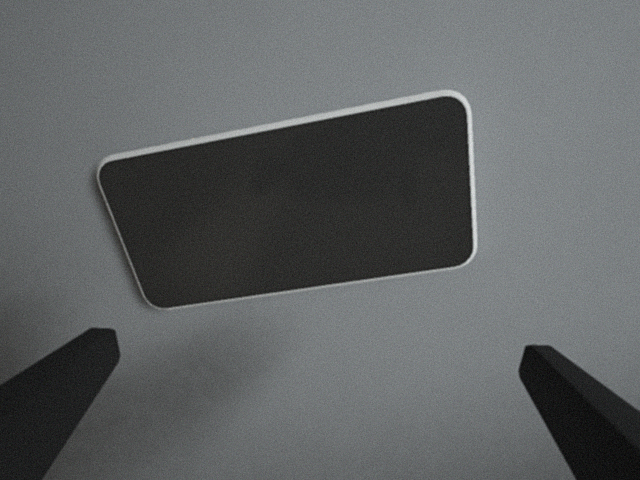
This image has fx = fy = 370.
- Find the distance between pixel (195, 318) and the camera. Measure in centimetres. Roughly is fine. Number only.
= 18
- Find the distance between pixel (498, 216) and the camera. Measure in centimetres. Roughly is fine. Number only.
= 16
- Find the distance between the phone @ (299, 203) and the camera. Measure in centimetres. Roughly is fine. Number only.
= 15
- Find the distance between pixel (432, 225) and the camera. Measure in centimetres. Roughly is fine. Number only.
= 15
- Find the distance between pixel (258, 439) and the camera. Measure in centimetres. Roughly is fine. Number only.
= 21
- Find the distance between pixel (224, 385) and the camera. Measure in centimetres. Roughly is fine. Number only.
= 19
